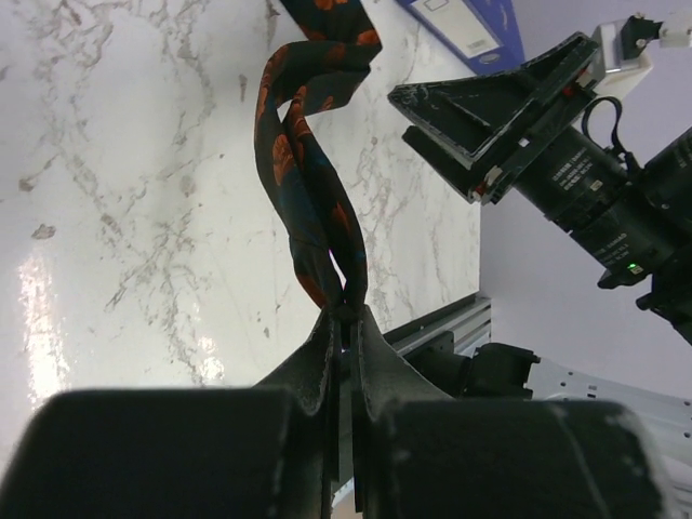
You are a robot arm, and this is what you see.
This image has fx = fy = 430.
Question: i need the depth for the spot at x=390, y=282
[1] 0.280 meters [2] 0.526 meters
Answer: [2]

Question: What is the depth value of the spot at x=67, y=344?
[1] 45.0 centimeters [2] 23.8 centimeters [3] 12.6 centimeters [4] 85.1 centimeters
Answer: [2]

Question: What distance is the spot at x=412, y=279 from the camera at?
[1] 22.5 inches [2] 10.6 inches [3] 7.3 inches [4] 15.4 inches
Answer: [1]

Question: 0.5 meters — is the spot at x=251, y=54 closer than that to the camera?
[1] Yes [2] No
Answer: [1]

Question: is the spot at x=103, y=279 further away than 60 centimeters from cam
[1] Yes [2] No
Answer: [2]

